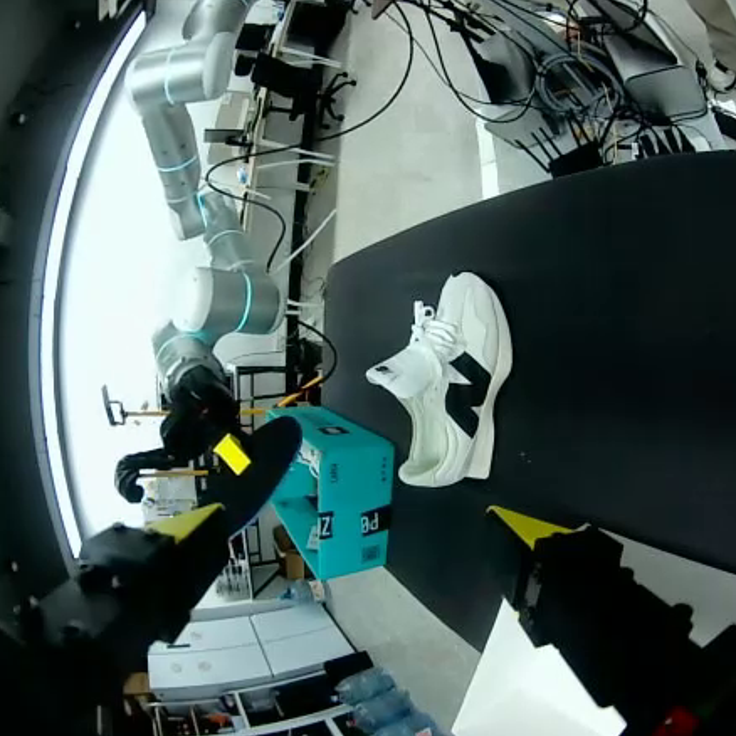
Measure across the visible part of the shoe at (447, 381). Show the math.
Actual span ≈ 25.2 cm
Edge pixels: (421, 302), (479, 478)
Span in pixels = √((479 − 421)² + (478 − 302)²) = 185 px
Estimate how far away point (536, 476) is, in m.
0.387
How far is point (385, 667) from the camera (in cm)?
212.5
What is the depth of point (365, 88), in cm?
216.9
